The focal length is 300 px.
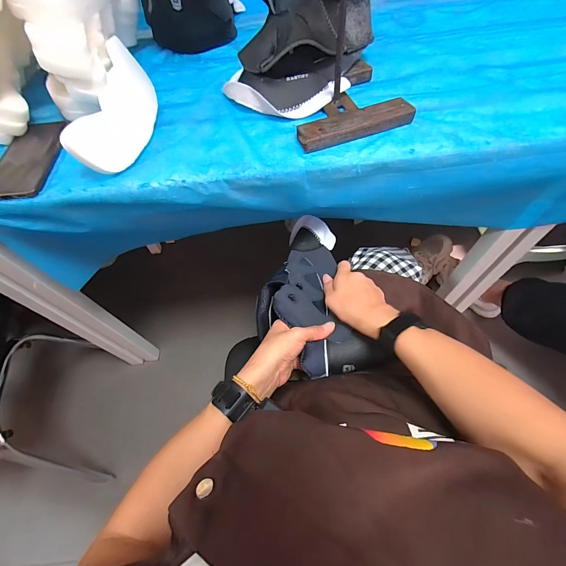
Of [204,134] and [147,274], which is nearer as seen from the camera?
[204,134]

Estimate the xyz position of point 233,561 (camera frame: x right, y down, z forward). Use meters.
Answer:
(-0.026, 0.146, 0.155)

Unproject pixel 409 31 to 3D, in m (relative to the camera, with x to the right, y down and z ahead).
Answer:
(0.241, -0.479, 0.562)

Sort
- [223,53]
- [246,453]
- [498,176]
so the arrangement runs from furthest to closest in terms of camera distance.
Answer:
1. [223,53]
2. [498,176]
3. [246,453]

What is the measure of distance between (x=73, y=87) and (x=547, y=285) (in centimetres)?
108.2

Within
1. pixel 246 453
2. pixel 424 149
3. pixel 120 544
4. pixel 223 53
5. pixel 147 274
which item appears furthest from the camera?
pixel 147 274

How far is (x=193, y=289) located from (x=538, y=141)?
1287 millimetres

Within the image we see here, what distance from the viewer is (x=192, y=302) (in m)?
1.402

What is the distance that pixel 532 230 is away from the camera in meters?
0.579

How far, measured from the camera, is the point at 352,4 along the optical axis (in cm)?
44.0

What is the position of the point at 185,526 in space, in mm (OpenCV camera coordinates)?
(-59, 148, 180)

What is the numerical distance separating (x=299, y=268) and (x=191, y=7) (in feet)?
1.607

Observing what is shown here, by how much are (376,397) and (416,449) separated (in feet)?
0.479

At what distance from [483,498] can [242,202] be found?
1.278 ft

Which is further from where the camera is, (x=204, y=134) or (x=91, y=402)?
(x=91, y=402)

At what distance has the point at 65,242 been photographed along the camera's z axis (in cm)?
50.5

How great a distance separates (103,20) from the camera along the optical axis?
0.454 meters

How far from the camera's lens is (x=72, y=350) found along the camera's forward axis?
40.05 inches

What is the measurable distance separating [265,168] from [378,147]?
156 millimetres

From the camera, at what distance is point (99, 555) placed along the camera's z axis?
10.49 inches

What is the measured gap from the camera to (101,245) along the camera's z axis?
0.551 m

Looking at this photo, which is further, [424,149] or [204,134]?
[204,134]

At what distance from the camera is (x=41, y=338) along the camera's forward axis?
0.717 meters
